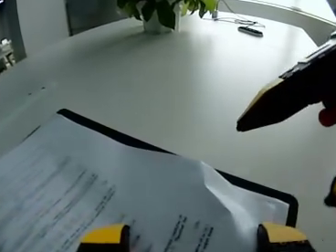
how far is it pixel 140,207 to pixel 52,80
(Unit: inches) Answer: That's roughly 15.4 inches.
how far is it the page @ 81,194 to pixel 220,153
(Unit: inches) Answer: That's roughly 5.3 inches.
how far is it pixel 197,86 to pixel 295,30
(Unit: inches) Answer: That's roughly 45.5 inches.
